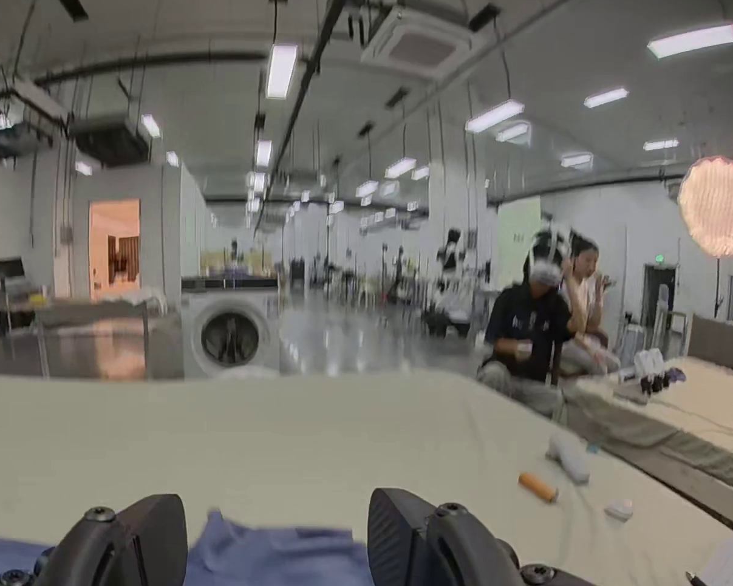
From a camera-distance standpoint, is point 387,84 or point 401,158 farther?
point 401,158

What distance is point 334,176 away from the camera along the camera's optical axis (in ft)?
28.872

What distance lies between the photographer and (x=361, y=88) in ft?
24.125

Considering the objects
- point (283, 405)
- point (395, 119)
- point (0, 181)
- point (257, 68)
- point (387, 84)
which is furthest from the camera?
point (395, 119)

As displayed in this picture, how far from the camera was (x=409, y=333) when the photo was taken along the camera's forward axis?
517.6 centimetres

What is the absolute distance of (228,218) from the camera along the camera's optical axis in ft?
25.151

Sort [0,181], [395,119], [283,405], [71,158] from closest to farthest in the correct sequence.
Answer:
[283,405]
[0,181]
[71,158]
[395,119]

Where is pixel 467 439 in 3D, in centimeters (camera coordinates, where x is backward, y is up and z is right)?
(-61.8, -27.1, 20.6)

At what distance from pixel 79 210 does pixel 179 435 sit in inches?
281.39

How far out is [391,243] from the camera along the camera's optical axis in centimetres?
841.1

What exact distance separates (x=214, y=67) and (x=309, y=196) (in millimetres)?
3834

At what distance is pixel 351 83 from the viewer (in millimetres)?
7093

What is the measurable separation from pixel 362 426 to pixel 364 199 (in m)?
8.335

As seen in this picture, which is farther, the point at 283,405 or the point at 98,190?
the point at 98,190

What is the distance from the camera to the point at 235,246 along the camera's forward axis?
7.376 meters

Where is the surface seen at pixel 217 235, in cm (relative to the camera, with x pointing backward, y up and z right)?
(-755.4, 143.0, -342.5)

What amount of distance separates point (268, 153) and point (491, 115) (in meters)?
4.704

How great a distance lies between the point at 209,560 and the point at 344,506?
19.6 centimetres

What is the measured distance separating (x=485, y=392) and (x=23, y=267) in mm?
6632

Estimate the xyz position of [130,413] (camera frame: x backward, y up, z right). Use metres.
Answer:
(-0.566, -0.245, -0.486)

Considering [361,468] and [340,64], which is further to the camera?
[340,64]

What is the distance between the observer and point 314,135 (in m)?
8.516

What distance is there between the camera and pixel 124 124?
4184 mm
